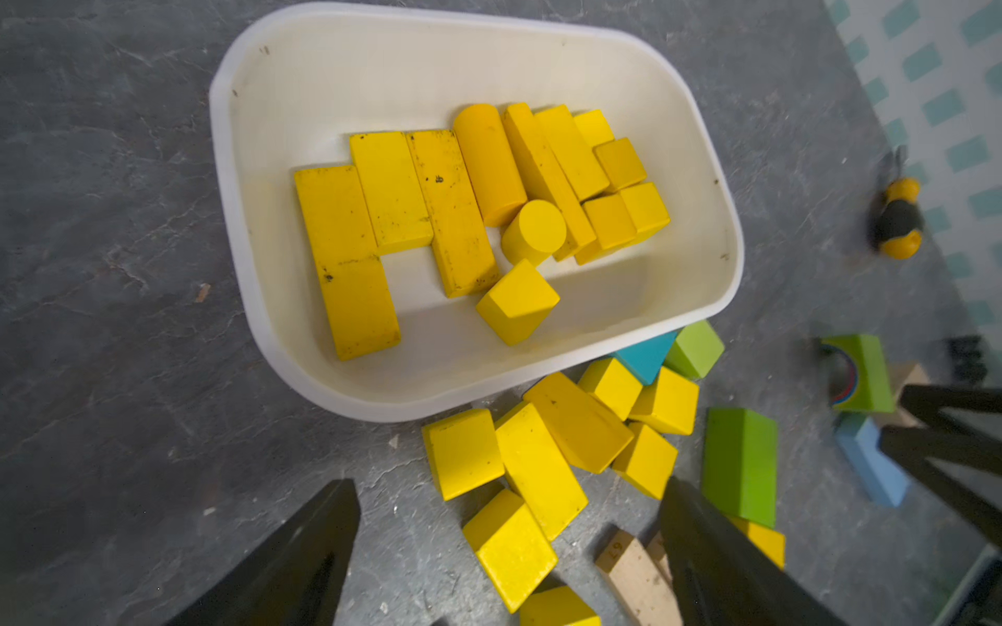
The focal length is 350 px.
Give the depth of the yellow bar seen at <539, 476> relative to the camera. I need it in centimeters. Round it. Estimated at 18 centimeters.
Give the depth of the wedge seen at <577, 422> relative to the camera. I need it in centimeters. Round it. Estimated at 19 centimeters.
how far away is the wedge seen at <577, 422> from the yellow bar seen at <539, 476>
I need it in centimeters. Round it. Just about 3 centimeters.
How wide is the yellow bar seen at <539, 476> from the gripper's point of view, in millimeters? I'd estimate 30 millimeters.
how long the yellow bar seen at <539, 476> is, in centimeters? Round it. I'd put the yellow bar seen at <539, 476> at 6 centimeters.
